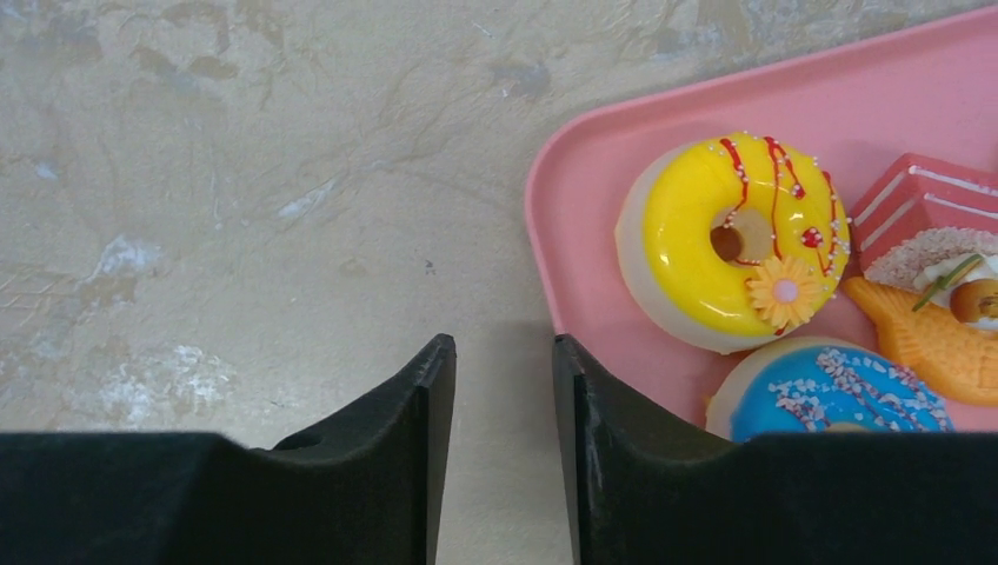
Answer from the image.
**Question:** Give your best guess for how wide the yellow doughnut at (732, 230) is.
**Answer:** Maybe 6.5 centimeters.

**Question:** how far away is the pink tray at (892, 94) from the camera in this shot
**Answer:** Somewhere near 18.2 centimeters.

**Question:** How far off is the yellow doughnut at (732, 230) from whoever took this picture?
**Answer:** It's 15.8 centimeters away.

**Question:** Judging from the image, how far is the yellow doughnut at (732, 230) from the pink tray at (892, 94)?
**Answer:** approx 9.0 centimeters

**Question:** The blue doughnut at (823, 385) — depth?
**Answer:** I'd estimate 14.2 centimeters.

